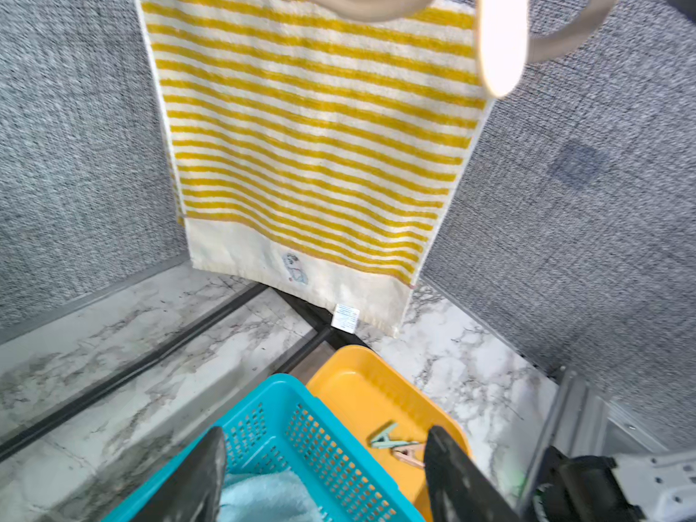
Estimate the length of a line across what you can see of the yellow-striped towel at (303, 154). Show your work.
Real span ≈ 30.9 cm
Endpoints: (168, 140), (461, 171)
Span in the image = √((461 − 168)² + (171 − 140)²) = 295 px
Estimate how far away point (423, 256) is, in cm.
34.7
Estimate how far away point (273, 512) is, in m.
0.364
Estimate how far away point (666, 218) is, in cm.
48.8
